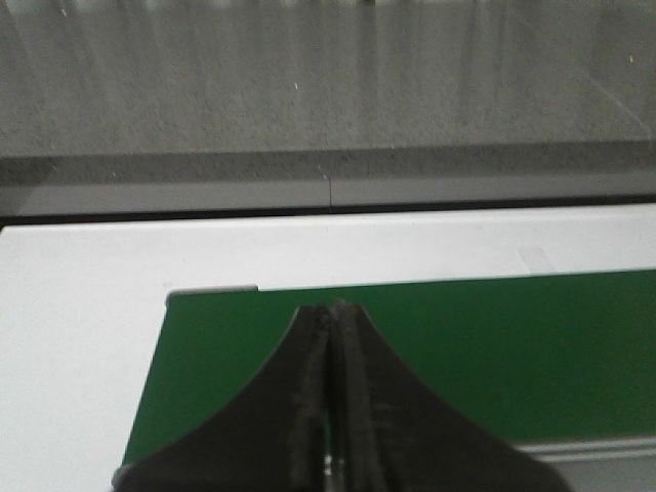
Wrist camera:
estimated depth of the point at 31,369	0.458 m.
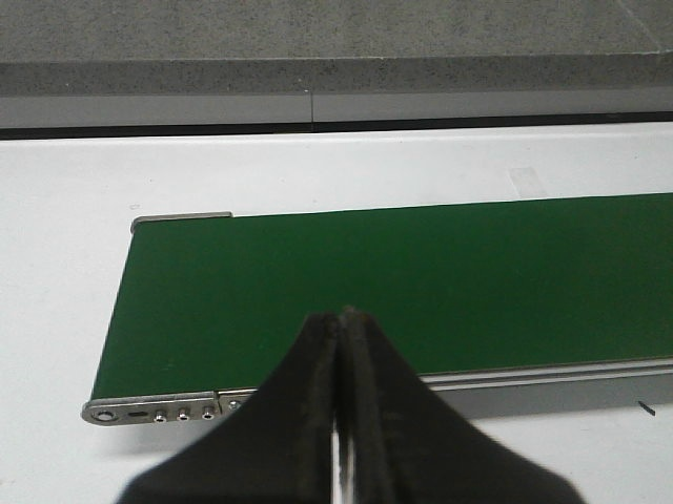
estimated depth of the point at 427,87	0.567 m.
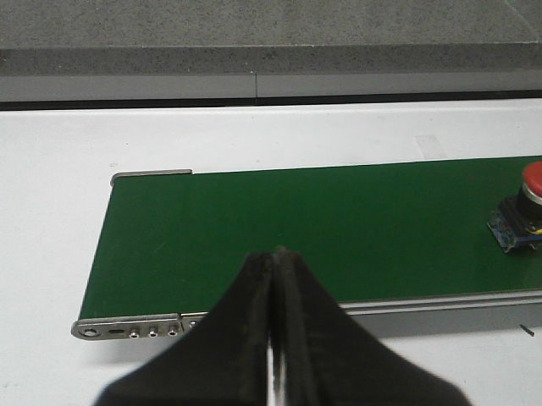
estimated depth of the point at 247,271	0.105 m.
